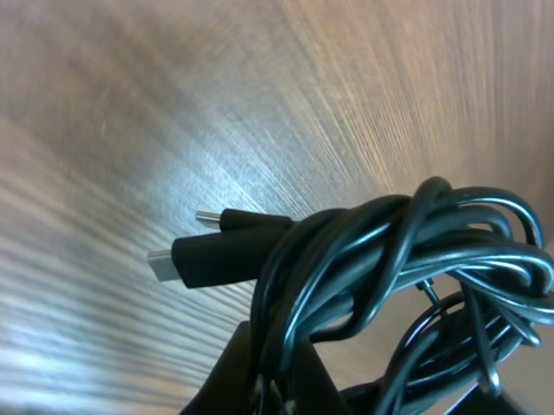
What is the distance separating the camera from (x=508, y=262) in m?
0.10

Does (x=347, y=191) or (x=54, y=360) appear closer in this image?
(x=54, y=360)

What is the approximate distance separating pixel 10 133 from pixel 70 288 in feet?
0.28

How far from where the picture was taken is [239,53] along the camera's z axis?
0.604ft

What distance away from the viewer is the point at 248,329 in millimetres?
85

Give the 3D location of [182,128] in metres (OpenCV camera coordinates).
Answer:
(-0.047, -0.039, 0.186)

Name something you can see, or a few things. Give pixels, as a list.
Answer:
- cables (410, 265)

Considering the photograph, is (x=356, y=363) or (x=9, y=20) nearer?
(x=9, y=20)

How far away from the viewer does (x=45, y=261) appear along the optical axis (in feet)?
0.58

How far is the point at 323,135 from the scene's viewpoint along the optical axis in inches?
9.70

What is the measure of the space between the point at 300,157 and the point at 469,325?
0.15 metres

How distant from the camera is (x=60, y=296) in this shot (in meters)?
0.19

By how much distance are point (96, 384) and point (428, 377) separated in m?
0.21

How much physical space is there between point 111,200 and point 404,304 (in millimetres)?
406

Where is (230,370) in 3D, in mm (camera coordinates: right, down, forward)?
(-8, 29, 67)

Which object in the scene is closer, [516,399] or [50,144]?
[50,144]

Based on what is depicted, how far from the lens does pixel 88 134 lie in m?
0.16

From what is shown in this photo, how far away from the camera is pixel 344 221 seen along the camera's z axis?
0.09 m
